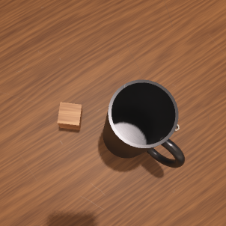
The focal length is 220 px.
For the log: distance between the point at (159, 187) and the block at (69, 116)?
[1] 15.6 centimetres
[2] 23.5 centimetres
[1] 15.6 centimetres
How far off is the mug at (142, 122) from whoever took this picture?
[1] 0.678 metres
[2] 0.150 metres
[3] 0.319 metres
[3] 0.319 metres
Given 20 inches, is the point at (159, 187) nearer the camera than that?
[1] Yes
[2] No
[1] Yes
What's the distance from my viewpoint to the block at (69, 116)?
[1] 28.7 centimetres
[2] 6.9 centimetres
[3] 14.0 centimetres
[1] 28.7 centimetres
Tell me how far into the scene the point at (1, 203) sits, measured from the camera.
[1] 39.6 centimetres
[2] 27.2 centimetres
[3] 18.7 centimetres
[2] 27.2 centimetres
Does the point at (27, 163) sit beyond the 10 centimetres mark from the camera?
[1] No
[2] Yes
[2] Yes
